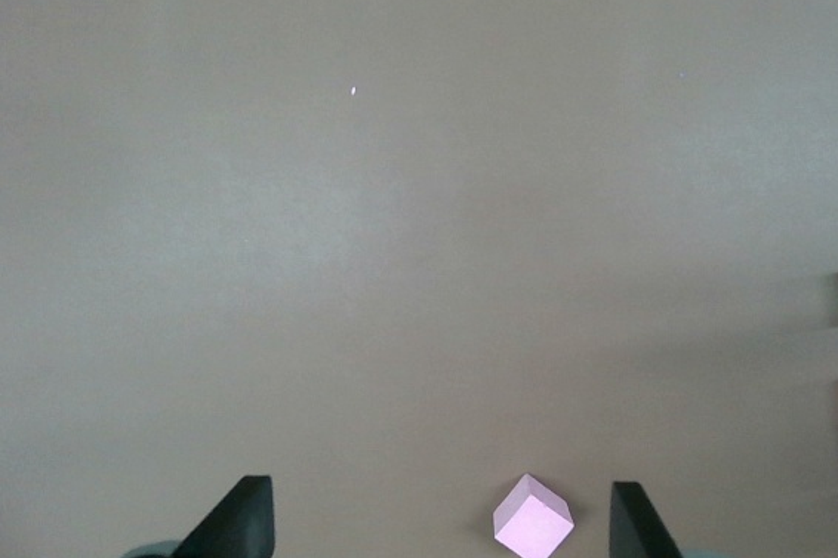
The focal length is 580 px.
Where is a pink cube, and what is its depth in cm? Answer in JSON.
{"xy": [530, 518], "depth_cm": 61.5}
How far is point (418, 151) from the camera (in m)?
0.640
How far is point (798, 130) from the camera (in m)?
0.634
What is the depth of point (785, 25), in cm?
62.5
